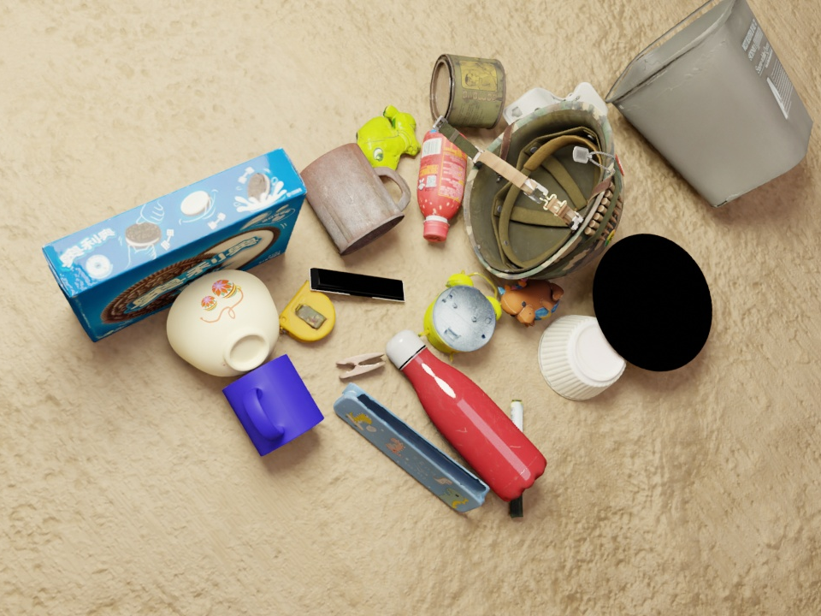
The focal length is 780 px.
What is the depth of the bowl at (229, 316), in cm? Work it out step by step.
Edge pixels: (165, 327), (280, 327)
Physical size ≈ 12.1 cm
Apparent size = 280 − 165 = 115 px
Distance = focal length × physical size / apparent size = 780 × 12.1 / 115 = 82.1 cm
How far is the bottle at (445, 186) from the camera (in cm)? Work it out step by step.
Edge pixels: (443, 133), (429, 241)
Physical size ≈ 13.8 cm
Apparent size = √((443 − 429)² + (241 − 133)²) = 109 px
Distance = focal length × physical size / apparent size = 780 × 13.8 / 109 = 98.8 cm
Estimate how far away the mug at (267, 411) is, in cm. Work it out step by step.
Edge pixels: (252, 370), (293, 439)
Physical size ≈ 8.7 cm
Apparent size = √((293 − 252)² + (439 − 370)²) = 80 px
Distance = focal length × physical size / apparent size = 780 × 8.7 / 80 = 84.8 cm
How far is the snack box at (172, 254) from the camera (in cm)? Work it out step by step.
Edge pixels: (64, 295), (304, 188)
Physical size ≈ 26.9 cm
Apparent size = √((304 − 64)² + (295 − 188)²) = 263 px
Distance = focal length × physical size / apparent size = 780 × 26.9 / 263 = 79.8 cm
